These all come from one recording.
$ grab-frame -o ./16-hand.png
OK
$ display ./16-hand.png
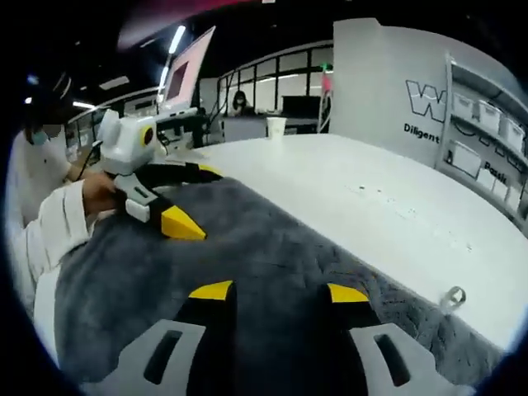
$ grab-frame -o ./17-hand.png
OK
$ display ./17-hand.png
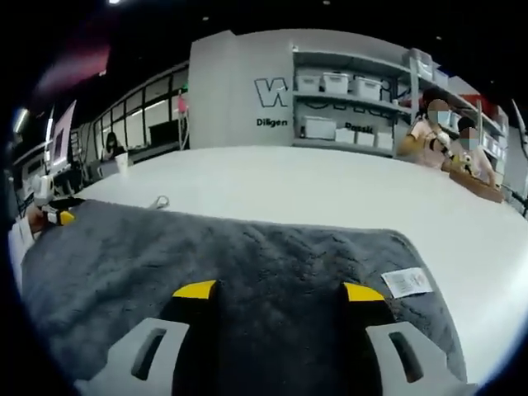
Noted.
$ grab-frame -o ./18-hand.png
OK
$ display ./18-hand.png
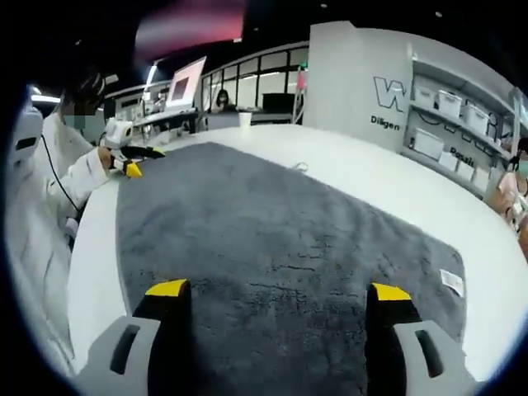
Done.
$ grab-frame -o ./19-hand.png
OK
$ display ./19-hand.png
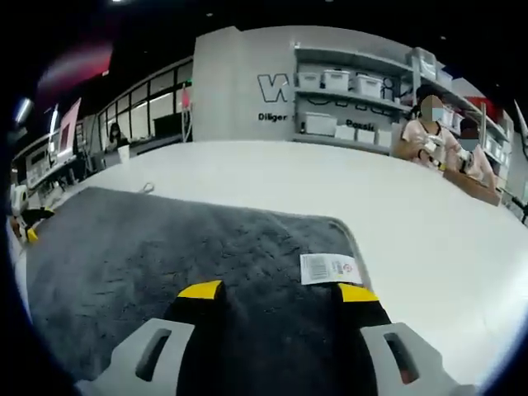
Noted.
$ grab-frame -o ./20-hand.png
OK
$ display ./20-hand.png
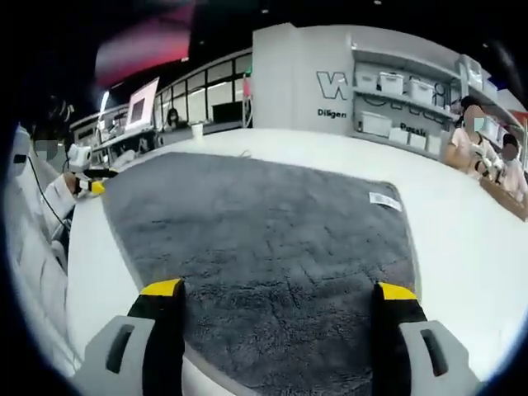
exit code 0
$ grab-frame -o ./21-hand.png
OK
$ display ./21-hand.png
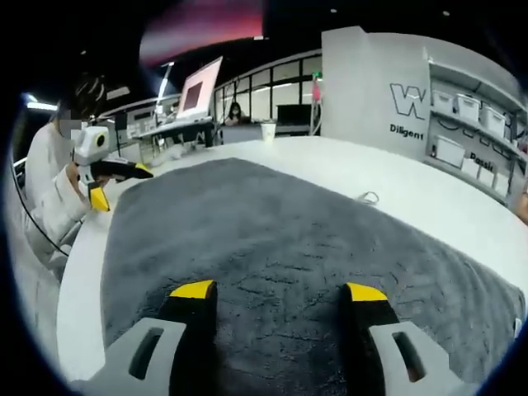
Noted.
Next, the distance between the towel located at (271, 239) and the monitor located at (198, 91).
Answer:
68.9 cm
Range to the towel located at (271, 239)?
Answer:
16.7 cm
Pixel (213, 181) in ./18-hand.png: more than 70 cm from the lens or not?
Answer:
No
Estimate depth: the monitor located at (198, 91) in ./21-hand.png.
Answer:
54.5 cm
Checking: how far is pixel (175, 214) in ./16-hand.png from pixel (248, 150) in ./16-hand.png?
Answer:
36.1 cm
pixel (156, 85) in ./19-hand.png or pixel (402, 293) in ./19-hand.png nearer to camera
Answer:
Pixel (402, 293) in ./19-hand.png
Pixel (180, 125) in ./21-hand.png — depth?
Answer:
45.9 cm
